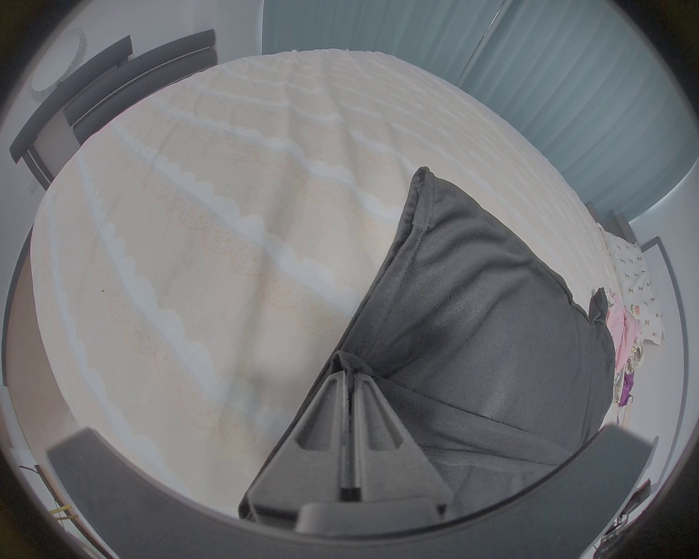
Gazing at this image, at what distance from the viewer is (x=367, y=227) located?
129 mm

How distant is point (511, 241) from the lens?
0.521ft

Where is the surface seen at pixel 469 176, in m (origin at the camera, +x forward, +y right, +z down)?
(0.194, 0.152, -0.130)

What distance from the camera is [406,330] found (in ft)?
0.344

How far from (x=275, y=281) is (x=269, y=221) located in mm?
42

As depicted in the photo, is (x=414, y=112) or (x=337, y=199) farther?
(x=414, y=112)

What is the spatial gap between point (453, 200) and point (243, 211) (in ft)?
0.560

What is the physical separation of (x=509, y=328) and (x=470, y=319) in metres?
0.049

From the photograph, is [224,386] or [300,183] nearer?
[224,386]

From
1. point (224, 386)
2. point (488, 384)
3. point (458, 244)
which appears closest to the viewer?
point (224, 386)

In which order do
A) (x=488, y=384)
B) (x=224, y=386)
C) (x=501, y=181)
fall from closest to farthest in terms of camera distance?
(x=224, y=386) → (x=488, y=384) → (x=501, y=181)

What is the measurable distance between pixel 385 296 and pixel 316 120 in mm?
199

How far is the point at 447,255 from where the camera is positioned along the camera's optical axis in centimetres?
13.1

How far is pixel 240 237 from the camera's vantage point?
0.107 m

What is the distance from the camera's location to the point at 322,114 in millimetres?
172

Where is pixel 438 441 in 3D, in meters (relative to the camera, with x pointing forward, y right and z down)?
(0.087, 0.055, 0.100)

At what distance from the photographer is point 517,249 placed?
0.157 meters

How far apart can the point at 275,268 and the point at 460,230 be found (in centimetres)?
14.6

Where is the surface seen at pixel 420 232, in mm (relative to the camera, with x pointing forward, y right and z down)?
(129, 51, -34)

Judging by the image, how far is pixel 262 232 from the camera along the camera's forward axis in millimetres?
111

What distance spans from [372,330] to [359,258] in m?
0.045

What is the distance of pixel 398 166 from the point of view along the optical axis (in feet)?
0.532

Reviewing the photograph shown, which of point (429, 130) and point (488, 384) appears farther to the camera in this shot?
point (429, 130)
